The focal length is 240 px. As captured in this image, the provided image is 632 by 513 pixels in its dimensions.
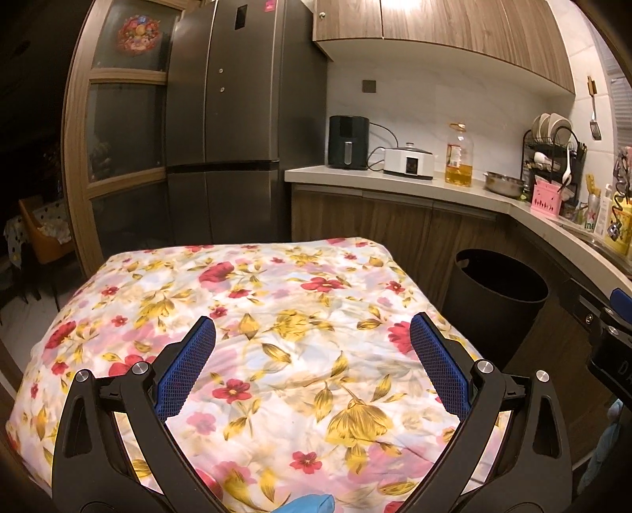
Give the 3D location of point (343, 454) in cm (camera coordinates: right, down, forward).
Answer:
(3.1, 20.2, 17.4)

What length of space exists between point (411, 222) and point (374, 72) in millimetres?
1025

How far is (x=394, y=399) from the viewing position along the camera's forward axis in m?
0.230

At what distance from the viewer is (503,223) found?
29.99 inches

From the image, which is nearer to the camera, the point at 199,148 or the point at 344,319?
the point at 344,319

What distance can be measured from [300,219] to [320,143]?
57.5 centimetres

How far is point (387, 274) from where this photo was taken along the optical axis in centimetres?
50.4

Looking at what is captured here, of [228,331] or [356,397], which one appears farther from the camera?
[228,331]

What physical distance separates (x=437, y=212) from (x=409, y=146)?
45.6cm

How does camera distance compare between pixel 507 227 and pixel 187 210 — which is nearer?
pixel 507 227

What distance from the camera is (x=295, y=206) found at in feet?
3.535

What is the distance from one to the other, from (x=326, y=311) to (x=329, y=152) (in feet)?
3.541

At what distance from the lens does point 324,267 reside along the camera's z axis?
0.530 metres

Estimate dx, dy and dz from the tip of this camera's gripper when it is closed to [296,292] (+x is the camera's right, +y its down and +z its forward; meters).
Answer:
(-0.028, 0.036, 0.281)

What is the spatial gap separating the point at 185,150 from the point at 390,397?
4.182 feet

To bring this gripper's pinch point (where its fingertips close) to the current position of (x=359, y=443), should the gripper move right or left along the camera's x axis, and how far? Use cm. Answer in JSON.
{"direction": "right", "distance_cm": 4.7}

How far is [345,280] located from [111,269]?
0.560 m

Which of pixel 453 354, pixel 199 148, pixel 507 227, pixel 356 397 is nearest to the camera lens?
pixel 453 354

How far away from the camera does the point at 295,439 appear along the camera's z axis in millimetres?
186

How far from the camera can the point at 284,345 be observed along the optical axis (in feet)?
0.984

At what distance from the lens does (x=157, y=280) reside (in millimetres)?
411

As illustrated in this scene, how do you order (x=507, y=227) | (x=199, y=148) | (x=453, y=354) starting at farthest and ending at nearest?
1. (x=199, y=148)
2. (x=507, y=227)
3. (x=453, y=354)

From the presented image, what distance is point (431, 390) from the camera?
0.234 meters

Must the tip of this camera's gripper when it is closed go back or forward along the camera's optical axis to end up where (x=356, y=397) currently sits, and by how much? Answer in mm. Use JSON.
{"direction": "forward", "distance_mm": 104}

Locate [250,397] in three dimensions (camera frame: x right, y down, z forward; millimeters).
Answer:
(-69, 160, 222)

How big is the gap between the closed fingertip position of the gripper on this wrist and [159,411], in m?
0.093

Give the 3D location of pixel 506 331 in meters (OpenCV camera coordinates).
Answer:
(0.323, 0.134, 0.288)
